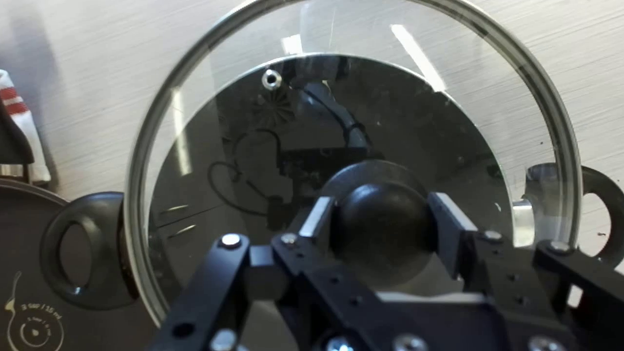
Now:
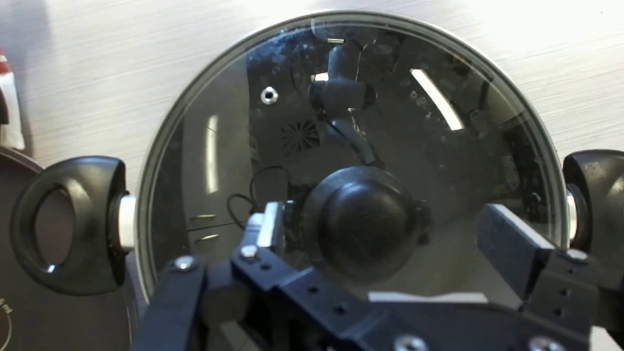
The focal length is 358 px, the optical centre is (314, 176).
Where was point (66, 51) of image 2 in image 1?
[73, 84]
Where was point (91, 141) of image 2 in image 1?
[108, 165]
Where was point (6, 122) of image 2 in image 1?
[31, 160]
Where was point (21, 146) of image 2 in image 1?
[47, 178]
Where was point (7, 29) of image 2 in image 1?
[18, 68]
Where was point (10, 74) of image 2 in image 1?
[28, 112]
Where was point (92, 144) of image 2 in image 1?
[109, 168]
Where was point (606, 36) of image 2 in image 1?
[592, 24]
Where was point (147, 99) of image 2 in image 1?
hidden
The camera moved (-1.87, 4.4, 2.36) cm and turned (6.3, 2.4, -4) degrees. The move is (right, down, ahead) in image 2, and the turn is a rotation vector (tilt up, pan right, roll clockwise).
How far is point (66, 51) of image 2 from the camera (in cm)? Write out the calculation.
Match in image 1: (73, 84)
Lens distortion: small
With the camera's turn undone = (73, 84) rotated by (-6.3, -2.4, 4) degrees = (63, 106)
Parallax in y = 106 - 51 = 55 px
Pixels from centre = 106 - 176 = -70 px
Depth = (focal length × move down - pixels from centre × move ahead) / parallax = (358 × 4.4 - (-70) × 2.36) / 55 = (1575.2 - (-165.2)) / 55 = 1740.4 / 55 = 31.6 cm
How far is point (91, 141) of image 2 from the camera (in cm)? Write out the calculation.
Match in image 1: (108, 165)
Lens distortion: small
With the camera's turn undone = (108, 165) rotated by (-6.3, -2.4, 4) degrees = (87, 189)
Parallax in y = 189 - 141 = 48 px
Pixels from centre = 189 - 176 = 13 px
Depth = (focal length × move down - pixels from centre × move ahead) / parallax = (358 × 4.4 - 13 × 2.36) / 48 = (1575.2 - 30.68) / 48 = 1544.52 / 48 = 32.2 cm
